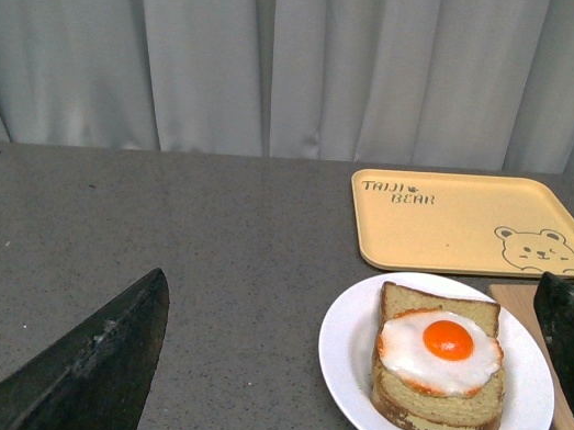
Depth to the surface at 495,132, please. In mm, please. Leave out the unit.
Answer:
700
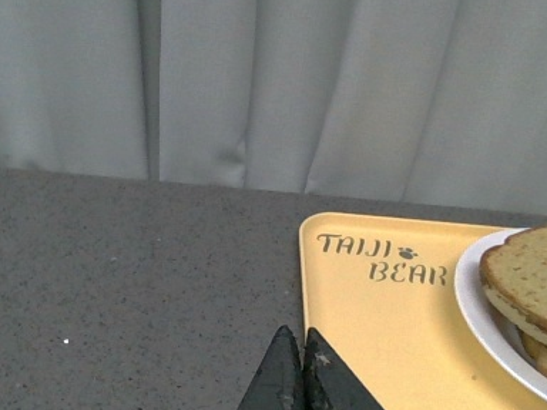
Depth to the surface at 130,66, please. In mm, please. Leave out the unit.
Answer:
494
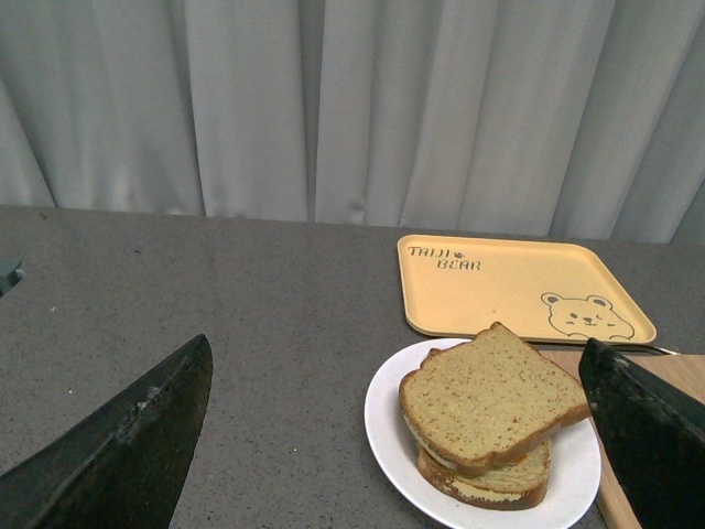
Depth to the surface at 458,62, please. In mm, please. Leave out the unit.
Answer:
590
